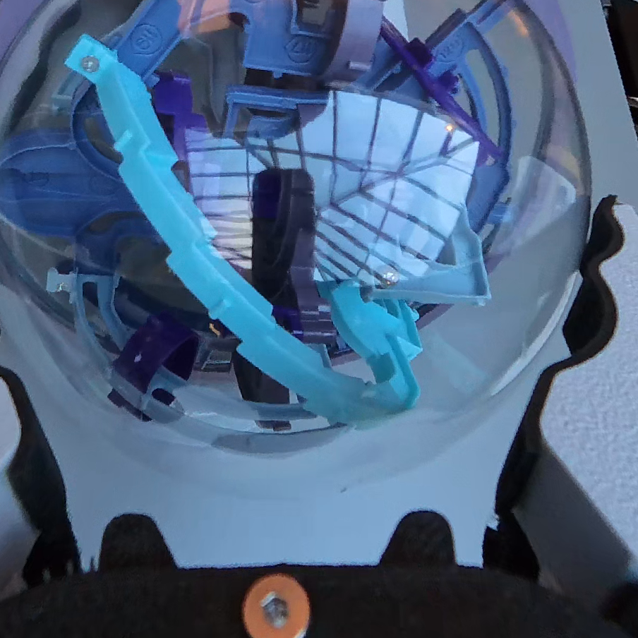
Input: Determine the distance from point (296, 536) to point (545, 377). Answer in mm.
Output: 180 millimetres.
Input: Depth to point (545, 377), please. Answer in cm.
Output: 8.1 centimetres.
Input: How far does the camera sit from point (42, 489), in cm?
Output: 7.7 centimetres.
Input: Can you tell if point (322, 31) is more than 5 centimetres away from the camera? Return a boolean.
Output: True
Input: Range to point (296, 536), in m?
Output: 0.241 metres.
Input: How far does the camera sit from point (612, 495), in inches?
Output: 2.8 inches.
